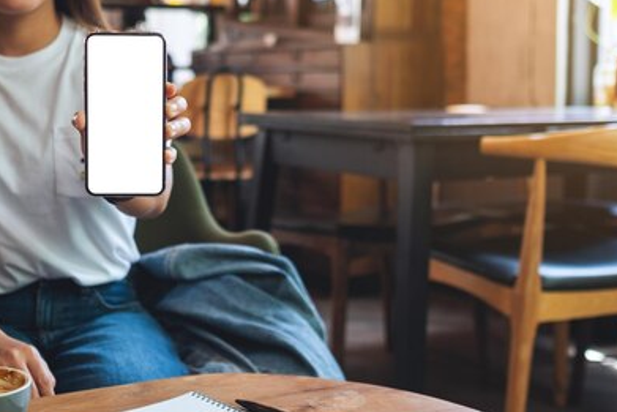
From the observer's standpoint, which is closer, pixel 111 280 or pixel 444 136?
pixel 111 280

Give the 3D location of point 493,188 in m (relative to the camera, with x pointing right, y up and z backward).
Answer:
(0.78, 0.08, -4.08)

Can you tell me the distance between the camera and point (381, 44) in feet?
14.6

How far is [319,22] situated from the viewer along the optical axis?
503 centimetres

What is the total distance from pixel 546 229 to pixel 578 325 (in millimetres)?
326

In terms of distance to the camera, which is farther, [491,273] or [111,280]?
[491,273]

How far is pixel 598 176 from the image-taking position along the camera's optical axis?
370 centimetres

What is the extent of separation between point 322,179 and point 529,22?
1.22 meters

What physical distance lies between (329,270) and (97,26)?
3.13 m

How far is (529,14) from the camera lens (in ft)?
12.8

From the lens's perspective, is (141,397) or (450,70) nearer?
(141,397)

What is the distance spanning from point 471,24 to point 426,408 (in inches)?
135

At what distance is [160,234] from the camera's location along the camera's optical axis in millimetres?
1837

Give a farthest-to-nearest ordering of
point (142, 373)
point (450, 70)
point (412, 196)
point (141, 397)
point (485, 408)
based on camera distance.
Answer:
1. point (450, 70)
2. point (485, 408)
3. point (412, 196)
4. point (142, 373)
5. point (141, 397)

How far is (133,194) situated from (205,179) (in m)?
3.30

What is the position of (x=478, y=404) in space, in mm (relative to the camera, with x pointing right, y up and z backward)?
(489, -572, -2803)

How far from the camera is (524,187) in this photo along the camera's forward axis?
370cm

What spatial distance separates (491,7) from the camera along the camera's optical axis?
4.10 meters

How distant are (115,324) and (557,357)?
1.80 meters

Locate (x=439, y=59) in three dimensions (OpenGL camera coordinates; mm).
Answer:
(628, 707, -4578)

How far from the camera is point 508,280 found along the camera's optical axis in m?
2.18

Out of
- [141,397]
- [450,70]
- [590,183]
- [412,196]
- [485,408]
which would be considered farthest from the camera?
[450,70]

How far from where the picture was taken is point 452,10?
4445 millimetres
